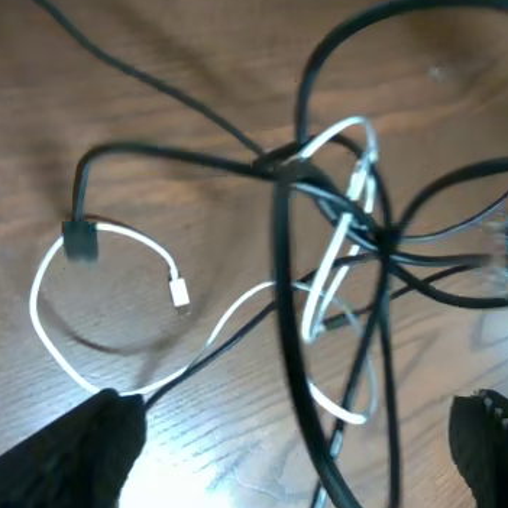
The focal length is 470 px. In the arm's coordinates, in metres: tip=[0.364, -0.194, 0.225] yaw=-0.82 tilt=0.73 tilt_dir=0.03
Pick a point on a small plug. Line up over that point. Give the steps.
Small plug: at (80, 230)
Going straight down, the gripper lands at: (111, 323)
Error right in the picture ~ -0.020 m
Error up in the picture ~ 0.057 m
Picture right, in the arm's axes = (cos(yaw), sin(yaw)) = (cos(-0.82), sin(-0.82)) = (0.682, -0.731)
Picture up, in the arm's axes = (-sin(yaw), cos(yaw)) = (0.731, 0.682)
Move = error right * picture right + error up * picture up = -0.020 * (0.682, -0.731) + 0.057 * (0.731, 0.682) = (0.028, 0.053) m
New position = tip + move = (0.364, -0.194) + (0.028, 0.053) = (0.392, -0.141) m
Distance to move = sqrt(0.028**2 + 0.053**2) = 0.060 m
Lined up already (within 0.02 m)? 0.060 >= 0.02, so no
